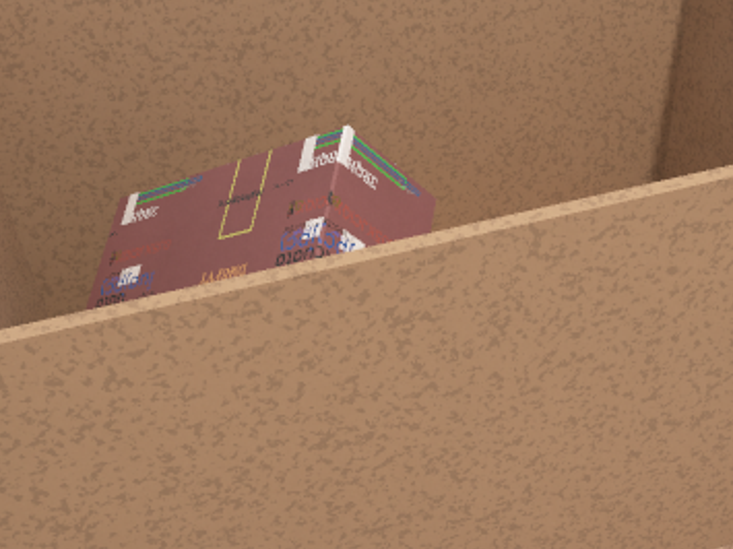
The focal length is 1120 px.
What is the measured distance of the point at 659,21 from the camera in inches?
18.88

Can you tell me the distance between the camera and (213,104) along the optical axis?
44.9cm

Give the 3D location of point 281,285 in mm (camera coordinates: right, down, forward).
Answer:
(-19, 3, 257)

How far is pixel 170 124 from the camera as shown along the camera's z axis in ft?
1.476

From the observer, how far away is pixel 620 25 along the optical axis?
0.476 meters

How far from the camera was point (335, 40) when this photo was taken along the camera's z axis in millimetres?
445

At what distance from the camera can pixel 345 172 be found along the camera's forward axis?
13.24 inches

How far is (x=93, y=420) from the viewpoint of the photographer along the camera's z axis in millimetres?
268

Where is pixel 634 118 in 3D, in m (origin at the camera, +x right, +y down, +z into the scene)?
(0.123, -0.072, 0.510)

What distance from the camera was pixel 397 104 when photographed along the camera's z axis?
47.1 centimetres

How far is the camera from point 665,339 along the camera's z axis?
30.6 centimetres
